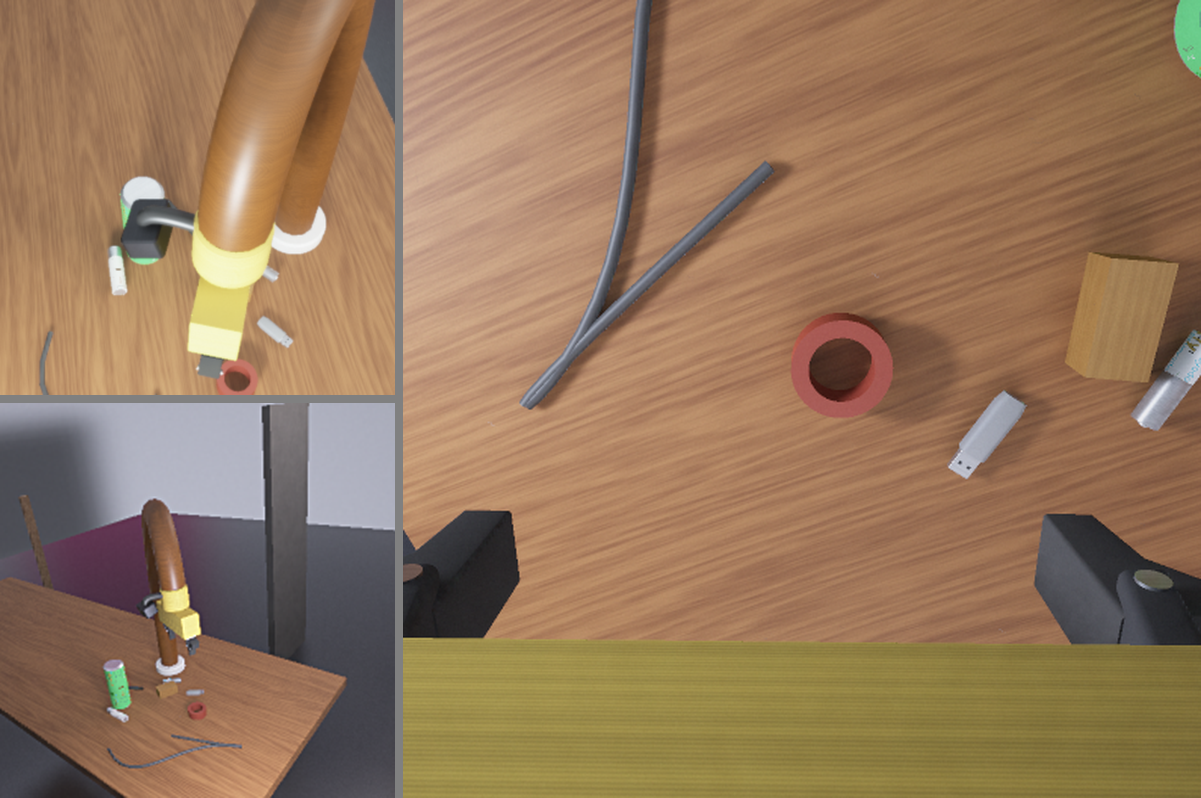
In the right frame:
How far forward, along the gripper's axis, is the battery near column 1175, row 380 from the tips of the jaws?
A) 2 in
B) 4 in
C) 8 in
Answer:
C) 8 in
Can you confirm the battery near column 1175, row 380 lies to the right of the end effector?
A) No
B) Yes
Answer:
B) Yes
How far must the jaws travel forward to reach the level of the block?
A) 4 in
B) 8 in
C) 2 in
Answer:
B) 8 in
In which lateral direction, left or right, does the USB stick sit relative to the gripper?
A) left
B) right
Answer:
B) right
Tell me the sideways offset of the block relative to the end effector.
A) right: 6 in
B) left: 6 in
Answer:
A) right: 6 in
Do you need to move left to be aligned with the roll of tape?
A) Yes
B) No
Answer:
B) No
